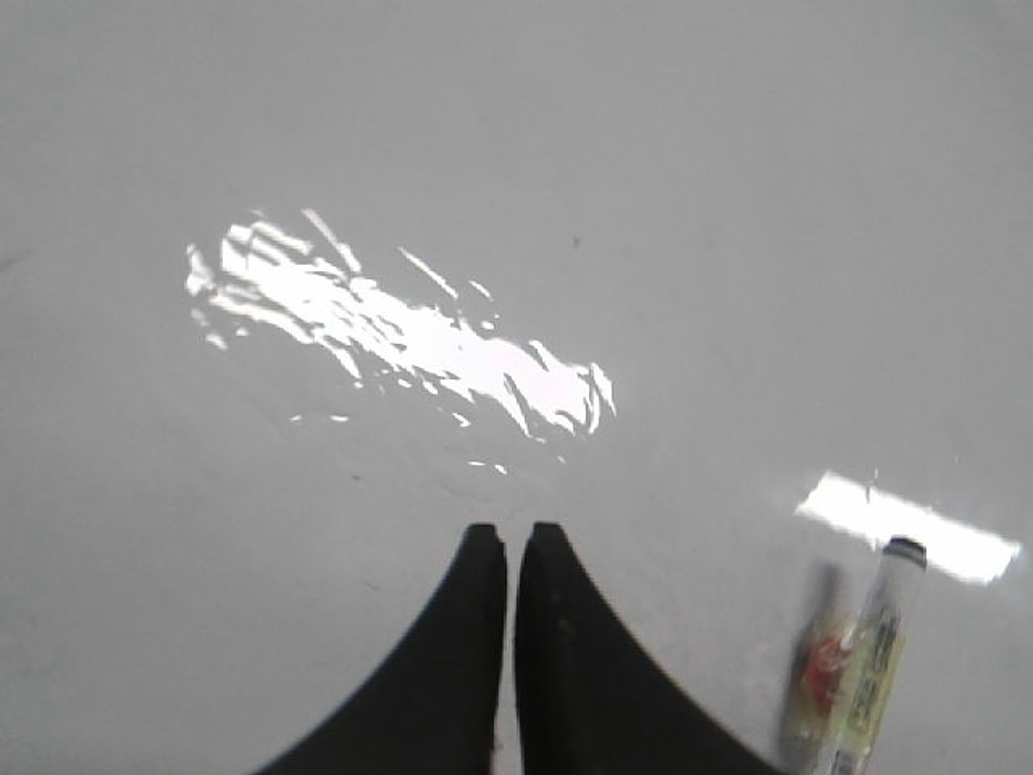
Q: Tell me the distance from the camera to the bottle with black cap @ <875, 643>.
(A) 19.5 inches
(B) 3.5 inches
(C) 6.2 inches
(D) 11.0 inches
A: (D) 11.0 inches
